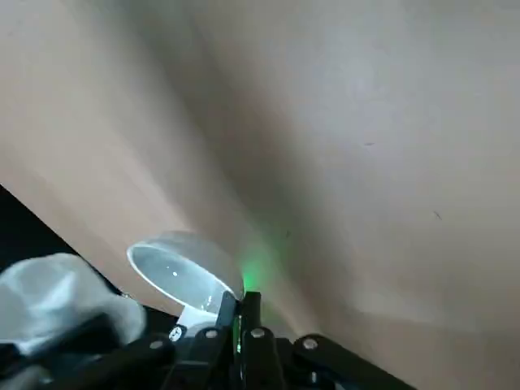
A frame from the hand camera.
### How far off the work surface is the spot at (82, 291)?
About 22.3 cm

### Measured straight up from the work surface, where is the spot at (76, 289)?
About 22.4 cm

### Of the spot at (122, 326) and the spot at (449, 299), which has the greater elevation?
The spot at (122, 326)

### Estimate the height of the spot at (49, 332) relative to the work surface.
About 25.4 cm

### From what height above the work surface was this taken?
About 25.8 cm

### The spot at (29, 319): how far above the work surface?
About 25.4 cm

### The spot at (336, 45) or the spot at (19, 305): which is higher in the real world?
The spot at (19, 305)

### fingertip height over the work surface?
About 20.3 cm

